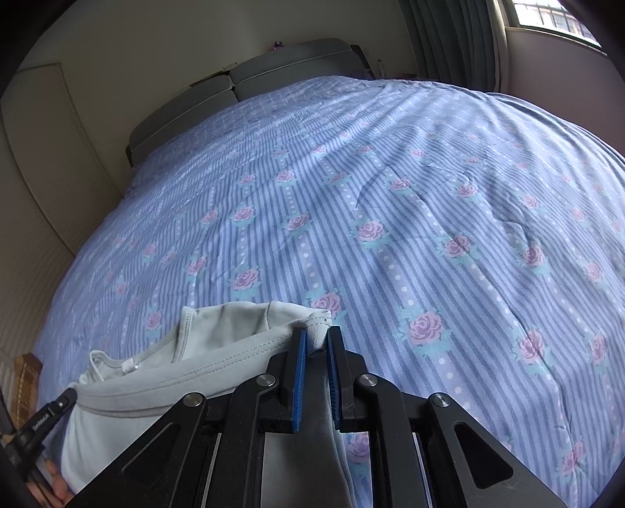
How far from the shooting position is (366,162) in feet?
0.806

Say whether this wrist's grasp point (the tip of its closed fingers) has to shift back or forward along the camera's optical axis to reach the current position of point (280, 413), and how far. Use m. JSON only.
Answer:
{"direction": "back", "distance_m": 0.065}

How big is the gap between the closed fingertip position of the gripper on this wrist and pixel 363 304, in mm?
35

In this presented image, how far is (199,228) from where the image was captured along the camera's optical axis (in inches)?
10.03

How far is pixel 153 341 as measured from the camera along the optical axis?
0.555 ft

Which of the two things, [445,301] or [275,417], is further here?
[445,301]

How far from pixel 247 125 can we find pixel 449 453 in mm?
892

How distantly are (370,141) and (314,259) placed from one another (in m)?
0.208

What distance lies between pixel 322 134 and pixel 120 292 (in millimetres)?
377

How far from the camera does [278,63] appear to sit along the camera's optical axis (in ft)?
3.818

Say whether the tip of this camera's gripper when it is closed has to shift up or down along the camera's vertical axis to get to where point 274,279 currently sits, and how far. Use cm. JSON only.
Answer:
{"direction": "up", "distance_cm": 2.9}

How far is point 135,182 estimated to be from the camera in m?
1.026

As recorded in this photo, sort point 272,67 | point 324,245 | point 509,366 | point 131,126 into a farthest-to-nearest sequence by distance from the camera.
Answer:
point 131,126, point 272,67, point 324,245, point 509,366

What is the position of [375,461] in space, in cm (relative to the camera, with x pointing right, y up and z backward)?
(1.5, -4.9, -4.6)

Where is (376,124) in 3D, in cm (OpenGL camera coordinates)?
(9.9, 23.5, -33.3)

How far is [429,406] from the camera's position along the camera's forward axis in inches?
2.38

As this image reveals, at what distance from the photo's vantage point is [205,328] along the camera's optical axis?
154 mm

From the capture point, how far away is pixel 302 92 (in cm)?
95.5

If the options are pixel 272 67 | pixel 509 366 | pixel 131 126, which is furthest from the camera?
pixel 131 126

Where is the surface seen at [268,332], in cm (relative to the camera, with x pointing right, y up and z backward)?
(-2.6, -3.4, -12.5)

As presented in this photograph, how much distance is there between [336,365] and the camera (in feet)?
0.276

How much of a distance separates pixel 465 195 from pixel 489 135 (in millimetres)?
177

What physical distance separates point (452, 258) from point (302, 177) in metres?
0.185

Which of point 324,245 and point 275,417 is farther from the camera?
point 324,245

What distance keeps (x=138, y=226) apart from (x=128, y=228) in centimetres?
6.7

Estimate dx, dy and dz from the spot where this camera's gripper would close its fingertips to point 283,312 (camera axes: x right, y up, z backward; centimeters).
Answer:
(-2.0, 1.2, -0.6)

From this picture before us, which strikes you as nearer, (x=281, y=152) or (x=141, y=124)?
(x=281, y=152)
